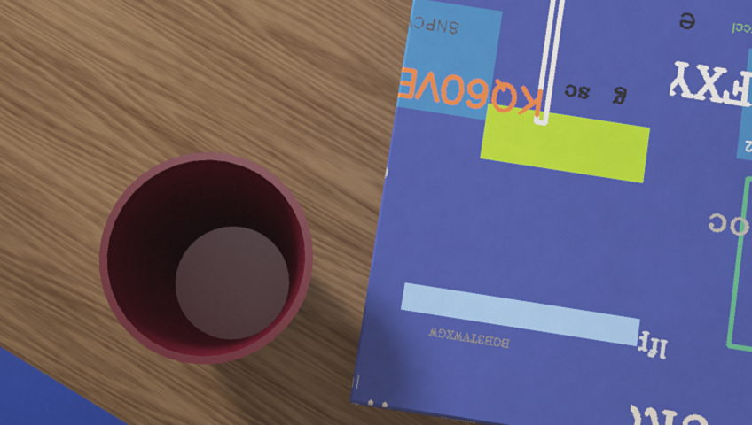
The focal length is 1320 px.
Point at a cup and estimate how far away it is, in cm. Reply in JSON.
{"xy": [206, 258], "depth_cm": 58.5}
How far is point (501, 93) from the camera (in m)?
0.545
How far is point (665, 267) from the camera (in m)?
0.533
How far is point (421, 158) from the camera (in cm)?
54.0
